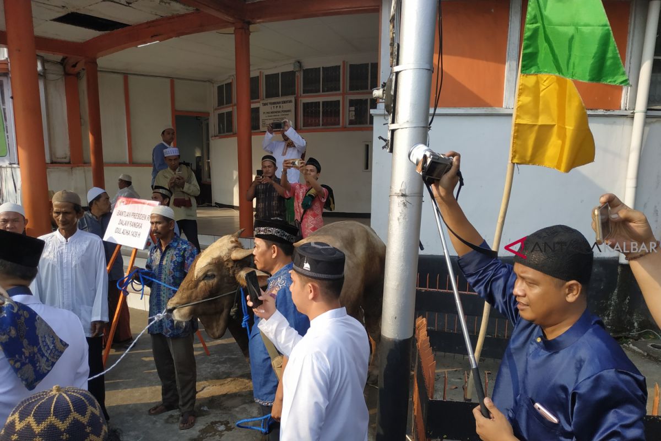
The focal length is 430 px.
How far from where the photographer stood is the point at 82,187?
1195cm

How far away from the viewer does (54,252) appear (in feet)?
11.4

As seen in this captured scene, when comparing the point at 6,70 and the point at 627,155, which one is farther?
the point at 6,70

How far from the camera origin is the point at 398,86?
2.41 m

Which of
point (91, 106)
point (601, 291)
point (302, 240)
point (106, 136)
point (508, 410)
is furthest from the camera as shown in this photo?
point (106, 136)

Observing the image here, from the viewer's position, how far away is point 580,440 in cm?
138

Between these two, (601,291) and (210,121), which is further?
(210,121)

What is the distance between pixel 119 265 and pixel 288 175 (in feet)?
8.99

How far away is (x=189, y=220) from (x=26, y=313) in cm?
468

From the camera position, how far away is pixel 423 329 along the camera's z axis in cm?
363

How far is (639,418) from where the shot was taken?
131cm

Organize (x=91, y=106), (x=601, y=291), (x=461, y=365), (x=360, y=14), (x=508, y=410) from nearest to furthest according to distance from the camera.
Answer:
(x=508, y=410)
(x=461, y=365)
(x=601, y=291)
(x=360, y=14)
(x=91, y=106)

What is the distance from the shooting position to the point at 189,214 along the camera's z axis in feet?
20.9

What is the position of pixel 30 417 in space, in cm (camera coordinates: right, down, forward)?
(-77, 51, 110)

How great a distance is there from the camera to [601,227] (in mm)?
1683

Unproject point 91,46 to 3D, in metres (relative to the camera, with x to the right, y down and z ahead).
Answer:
(-5.42, -3.95, 9.64)

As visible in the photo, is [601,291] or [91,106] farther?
[91,106]

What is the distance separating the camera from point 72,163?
1181cm

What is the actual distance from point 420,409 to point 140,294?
5.26 m

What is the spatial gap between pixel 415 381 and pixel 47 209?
5.16m

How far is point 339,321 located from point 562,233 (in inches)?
37.7

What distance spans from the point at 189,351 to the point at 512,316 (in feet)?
9.26

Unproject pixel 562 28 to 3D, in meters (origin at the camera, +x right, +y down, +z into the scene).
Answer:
(1.82, -1.51, 3.35)
